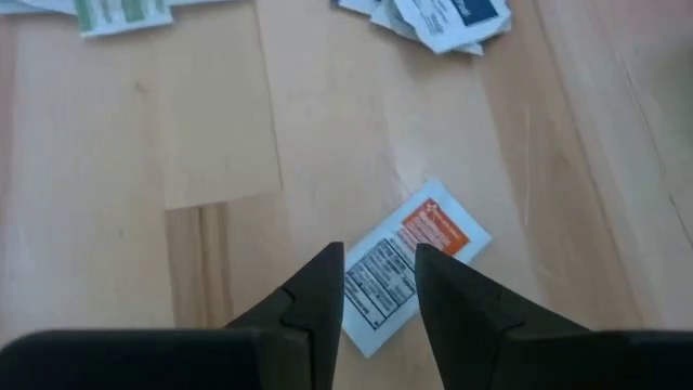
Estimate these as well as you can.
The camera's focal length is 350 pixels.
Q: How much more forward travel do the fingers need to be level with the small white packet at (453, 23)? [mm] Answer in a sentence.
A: Along the gripper's pointing direction, the small white packet at (453, 23) lies ahead of the fingertips by 63 mm.
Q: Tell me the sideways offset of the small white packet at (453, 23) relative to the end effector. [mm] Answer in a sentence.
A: Relative to the jaws, the side-to-side position of the small white packet at (453, 23) is 33 mm right.
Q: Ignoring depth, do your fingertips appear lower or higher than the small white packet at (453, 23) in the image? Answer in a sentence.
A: The fingertips are lower in the image.
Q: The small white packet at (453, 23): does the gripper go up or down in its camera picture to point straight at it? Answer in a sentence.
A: For the fingers to point right at the small white packet at (453, 23), the wrist-cam view says move up.
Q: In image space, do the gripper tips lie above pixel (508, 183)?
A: No.
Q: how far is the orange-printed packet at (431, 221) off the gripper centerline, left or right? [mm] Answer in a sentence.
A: The lateral offset of the orange-printed packet at (431, 221) from the gripper fingertips is 21 mm right.
